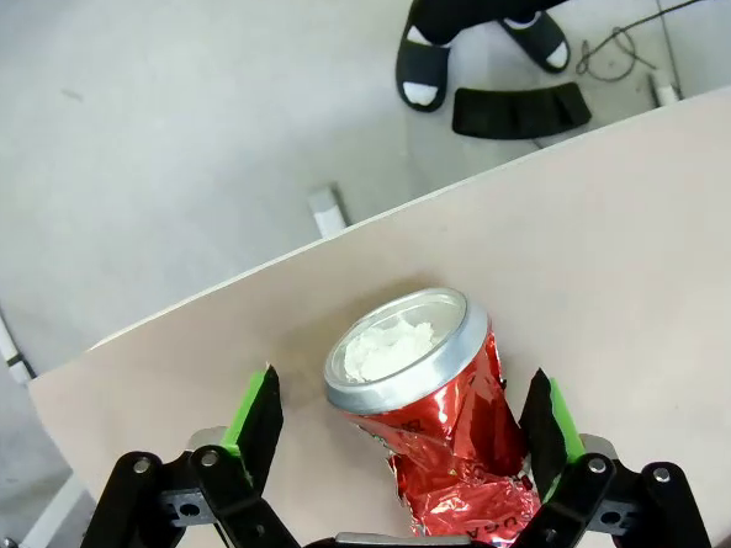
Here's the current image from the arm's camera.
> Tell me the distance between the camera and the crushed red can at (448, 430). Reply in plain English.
Roughly 11.0 centimetres.
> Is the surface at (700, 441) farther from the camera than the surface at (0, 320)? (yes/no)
no
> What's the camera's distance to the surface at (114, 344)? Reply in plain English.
14.7 centimetres or so.
